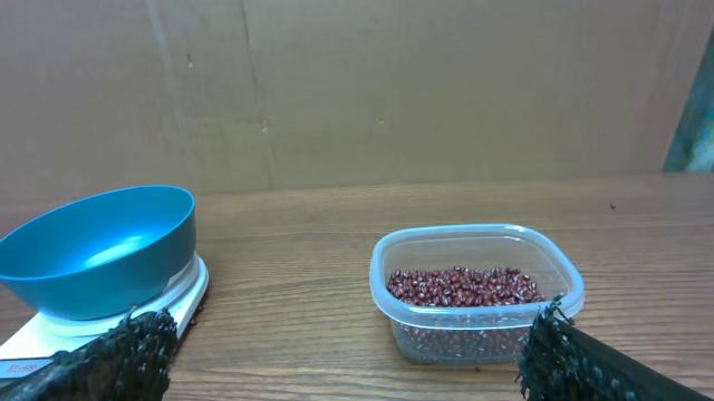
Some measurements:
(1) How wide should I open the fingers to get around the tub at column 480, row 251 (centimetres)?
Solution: 15.2
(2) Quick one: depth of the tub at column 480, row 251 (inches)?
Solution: 13.7
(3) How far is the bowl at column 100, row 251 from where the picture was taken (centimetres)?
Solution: 39.9
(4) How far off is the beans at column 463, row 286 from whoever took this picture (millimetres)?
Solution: 315
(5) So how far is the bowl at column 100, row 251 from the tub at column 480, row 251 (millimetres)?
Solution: 406
